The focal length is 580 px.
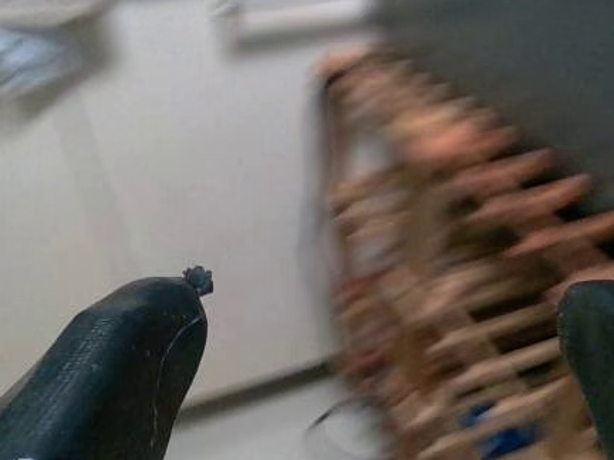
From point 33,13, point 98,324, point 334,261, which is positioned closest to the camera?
point 98,324

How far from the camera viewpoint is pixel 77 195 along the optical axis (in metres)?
0.70

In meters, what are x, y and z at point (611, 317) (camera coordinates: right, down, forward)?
(0.044, 0.013, 0.082)

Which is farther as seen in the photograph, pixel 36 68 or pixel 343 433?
pixel 343 433

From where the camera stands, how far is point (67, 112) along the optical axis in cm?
64.7

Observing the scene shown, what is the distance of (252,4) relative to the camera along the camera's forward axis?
0.65 m

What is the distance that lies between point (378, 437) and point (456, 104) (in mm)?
618

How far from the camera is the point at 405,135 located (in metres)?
0.55

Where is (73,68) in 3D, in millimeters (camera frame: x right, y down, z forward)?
(-243, -168, 620)

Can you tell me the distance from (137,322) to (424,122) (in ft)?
1.68

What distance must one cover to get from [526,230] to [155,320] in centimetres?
39.3

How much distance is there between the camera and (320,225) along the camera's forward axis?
2.811ft

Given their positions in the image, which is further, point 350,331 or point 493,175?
point 350,331

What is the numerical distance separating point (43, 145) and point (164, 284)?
2.090 feet

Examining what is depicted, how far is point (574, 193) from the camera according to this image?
0.42 m

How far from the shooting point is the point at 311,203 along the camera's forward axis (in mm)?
831

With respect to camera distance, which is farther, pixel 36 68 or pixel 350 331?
pixel 350 331

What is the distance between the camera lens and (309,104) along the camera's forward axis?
0.74 m

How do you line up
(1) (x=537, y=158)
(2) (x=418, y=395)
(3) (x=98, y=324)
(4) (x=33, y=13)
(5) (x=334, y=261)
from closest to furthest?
1. (3) (x=98, y=324)
2. (1) (x=537, y=158)
3. (4) (x=33, y=13)
4. (2) (x=418, y=395)
5. (5) (x=334, y=261)

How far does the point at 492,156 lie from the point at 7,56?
0.47 m

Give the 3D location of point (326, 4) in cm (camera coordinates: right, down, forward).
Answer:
(2.3, -25.9, 67.2)

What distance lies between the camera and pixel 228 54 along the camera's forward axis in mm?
671

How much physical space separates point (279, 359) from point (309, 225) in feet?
0.89
